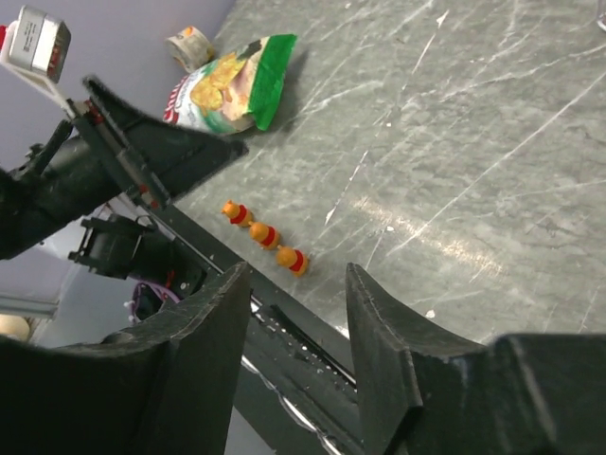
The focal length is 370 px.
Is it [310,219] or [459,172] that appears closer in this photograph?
[459,172]

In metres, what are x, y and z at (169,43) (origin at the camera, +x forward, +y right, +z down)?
(0.729, -0.278, -0.361)

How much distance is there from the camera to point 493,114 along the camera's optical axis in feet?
1.349

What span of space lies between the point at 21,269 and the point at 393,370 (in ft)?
2.993

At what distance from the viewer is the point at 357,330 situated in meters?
0.117

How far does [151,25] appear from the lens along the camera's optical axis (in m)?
0.734

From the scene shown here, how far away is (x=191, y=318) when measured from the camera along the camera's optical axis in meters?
0.088

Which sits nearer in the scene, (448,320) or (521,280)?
(521,280)

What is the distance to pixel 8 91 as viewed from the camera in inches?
24.52

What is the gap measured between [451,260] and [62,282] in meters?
0.815

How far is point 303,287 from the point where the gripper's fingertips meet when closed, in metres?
0.330

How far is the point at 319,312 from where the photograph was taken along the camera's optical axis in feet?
1.476

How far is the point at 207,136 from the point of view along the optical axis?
0.295 metres

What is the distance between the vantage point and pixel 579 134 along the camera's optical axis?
358 mm

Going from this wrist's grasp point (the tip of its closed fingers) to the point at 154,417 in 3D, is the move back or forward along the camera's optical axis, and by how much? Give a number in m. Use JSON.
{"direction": "back", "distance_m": 0.086}

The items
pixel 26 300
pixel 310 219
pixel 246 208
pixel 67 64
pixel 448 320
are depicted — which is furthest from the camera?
pixel 26 300

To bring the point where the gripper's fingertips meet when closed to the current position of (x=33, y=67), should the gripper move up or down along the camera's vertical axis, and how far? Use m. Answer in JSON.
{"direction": "up", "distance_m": 0.127}

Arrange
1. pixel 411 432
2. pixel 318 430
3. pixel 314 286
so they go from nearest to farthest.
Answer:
pixel 411 432
pixel 318 430
pixel 314 286

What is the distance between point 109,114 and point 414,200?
0.317 m

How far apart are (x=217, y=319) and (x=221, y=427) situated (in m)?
0.033

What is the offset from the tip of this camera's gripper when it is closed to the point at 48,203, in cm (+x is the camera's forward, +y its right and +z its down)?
(13.2, -19.5, -3.6)

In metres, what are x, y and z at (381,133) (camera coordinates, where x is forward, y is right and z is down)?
(0.484, 0.092, -0.121)

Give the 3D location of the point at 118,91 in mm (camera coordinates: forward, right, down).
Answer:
(738, -384, -269)

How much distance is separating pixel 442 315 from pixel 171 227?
0.489m

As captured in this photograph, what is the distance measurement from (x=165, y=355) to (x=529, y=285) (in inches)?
14.12

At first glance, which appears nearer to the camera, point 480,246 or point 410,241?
point 480,246

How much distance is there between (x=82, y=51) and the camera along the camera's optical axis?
673mm
